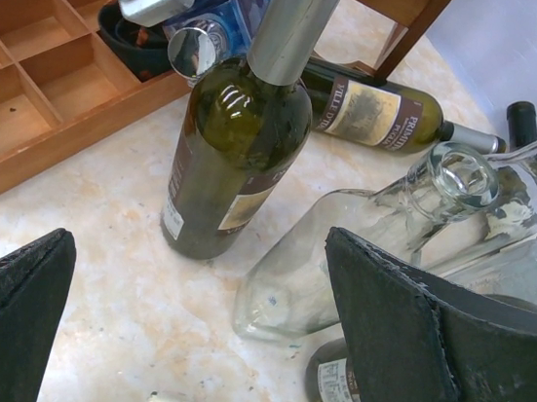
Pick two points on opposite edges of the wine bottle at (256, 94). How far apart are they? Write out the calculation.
Real size ≈ 6.5 cm
Endpoints: (202, 78), (311, 111)
Size in the image = √((311 − 202)² + (111 − 78)²) = 114 px
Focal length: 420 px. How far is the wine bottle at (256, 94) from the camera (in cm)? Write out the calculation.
Depth = focal length × real size / size in the image = 420 × 6.5 / 114 = 23.9 cm
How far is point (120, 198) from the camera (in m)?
0.40
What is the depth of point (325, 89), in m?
0.43
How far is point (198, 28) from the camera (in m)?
0.28
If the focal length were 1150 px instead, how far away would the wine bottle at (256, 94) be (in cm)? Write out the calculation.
Depth = focal length × real size / size in the image = 1150 × 6.5 / 114 = 65.6 cm
